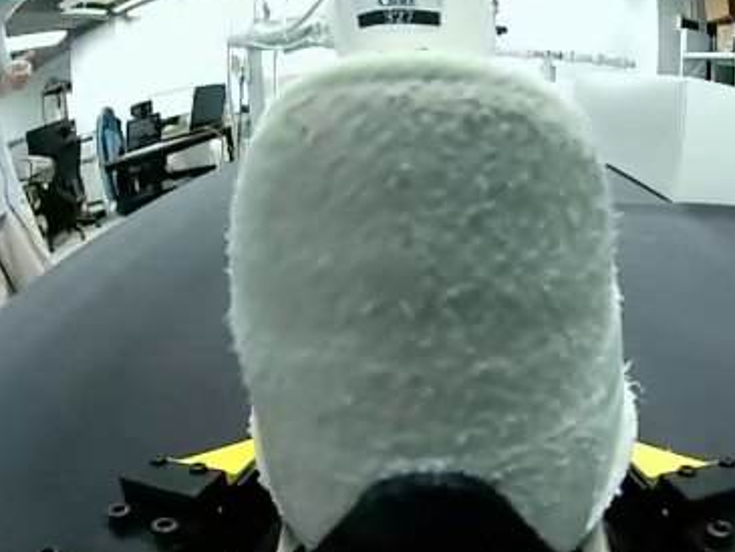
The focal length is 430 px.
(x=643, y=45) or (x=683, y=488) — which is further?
(x=643, y=45)

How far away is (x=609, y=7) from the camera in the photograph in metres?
3.325

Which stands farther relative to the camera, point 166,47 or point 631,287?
point 166,47

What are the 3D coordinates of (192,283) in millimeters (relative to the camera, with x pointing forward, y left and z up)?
(288, 128, -4)

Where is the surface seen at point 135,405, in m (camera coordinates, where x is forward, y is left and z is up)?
(0.171, 0.111, -0.058)

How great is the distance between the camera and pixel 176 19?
4.170 m

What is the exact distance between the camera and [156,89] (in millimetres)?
4512

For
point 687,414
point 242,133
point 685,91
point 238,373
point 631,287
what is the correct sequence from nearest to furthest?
1. point 687,414
2. point 238,373
3. point 631,287
4. point 685,91
5. point 242,133

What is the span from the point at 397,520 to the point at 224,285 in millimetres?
251

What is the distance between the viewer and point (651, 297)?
0.672 ft

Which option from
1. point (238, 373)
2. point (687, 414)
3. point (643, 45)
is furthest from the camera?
point (643, 45)

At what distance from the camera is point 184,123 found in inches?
183.39

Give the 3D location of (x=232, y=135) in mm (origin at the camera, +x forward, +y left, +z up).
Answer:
(2179, 768, 764)

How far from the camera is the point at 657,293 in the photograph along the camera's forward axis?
0.679ft

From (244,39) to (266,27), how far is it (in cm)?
11.7

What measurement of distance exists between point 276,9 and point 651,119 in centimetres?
185.0

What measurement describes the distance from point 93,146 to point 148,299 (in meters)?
4.825

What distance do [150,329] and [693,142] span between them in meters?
0.506

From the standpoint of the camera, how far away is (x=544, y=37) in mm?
3602

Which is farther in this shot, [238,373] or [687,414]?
[238,373]

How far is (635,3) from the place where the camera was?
3.229 m

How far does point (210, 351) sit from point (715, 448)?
231 mm

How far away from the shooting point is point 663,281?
22.0cm
